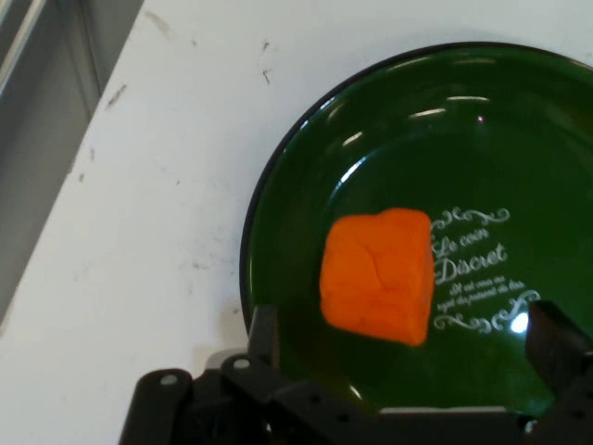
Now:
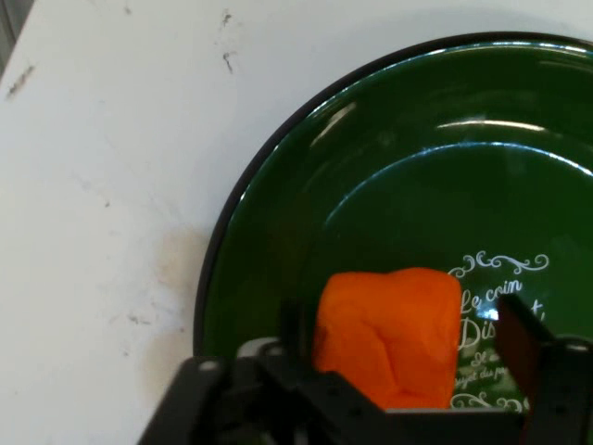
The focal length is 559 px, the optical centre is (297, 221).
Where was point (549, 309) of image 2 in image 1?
[510, 251]
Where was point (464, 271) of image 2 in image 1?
[444, 223]
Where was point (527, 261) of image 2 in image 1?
[492, 214]
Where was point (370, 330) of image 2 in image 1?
[360, 248]
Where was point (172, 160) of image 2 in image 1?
[225, 150]
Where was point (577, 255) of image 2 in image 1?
[531, 208]
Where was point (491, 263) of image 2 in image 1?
[464, 217]
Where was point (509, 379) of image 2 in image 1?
[479, 304]
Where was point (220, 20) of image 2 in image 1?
[261, 47]
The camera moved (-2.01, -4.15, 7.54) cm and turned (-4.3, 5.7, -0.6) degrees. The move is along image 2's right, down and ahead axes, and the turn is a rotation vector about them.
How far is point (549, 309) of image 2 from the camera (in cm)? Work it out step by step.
In image 1: (510, 251)
Lens distortion: small
Corrected for the turn = (510, 251) rotated by (4.3, -5.7, 0.6) degrees = (448, 211)
Shift in x = 448 - 549 = -101 px
Pixels from centre = 448 - 297 = 151 px
Depth = (focal length · move right - pixels from centre · move ahead) / shift = (559 · (-2.01) - 151 · 7.54) / (-101) = (-1123.59 - 1138.54) / (-101) = -2262.13 / (-101) = 22.4 cm
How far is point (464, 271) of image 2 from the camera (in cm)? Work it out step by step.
In image 1: (444, 223)
Lens distortion: small
Corrected for the turn = (444, 223) rotated by (4.3, -5.7, 0.6) degrees = (386, 183)
Shift in y = 183 - 271 = -88 px
Pixels from centre = 183 - 221 = -38 px
Depth = (focal length · move down - pixels from centre · move ahead) / shift = (559 · (-4.15) - (-38) · 7.54) / (-88) = (-2319.85 - (-286.52)) / (-88) = -2033.33 / (-88) = 23.1 cm
